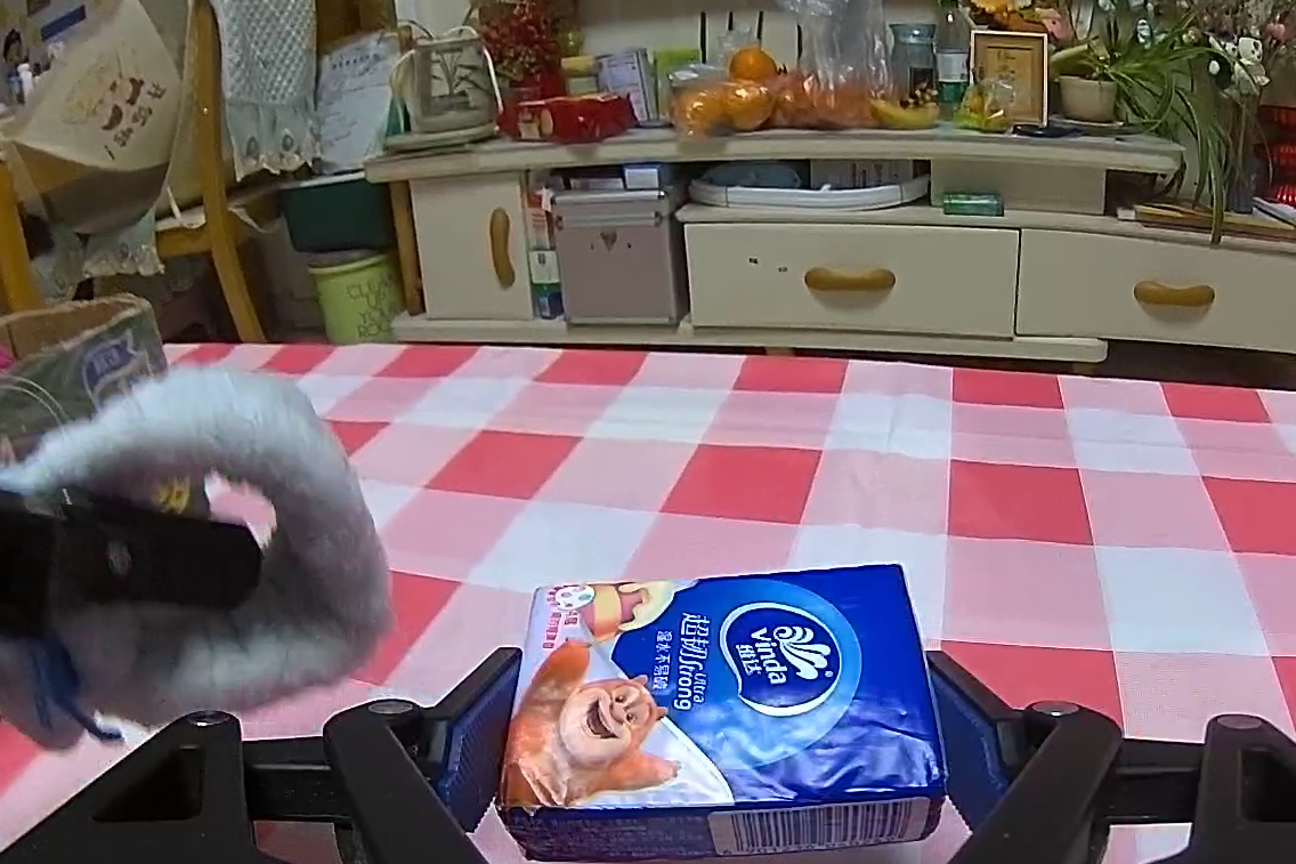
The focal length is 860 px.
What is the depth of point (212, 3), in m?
1.127
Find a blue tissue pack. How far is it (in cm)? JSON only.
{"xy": [736, 709], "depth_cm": 11.6}
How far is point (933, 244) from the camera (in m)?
1.224
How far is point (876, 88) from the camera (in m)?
1.202
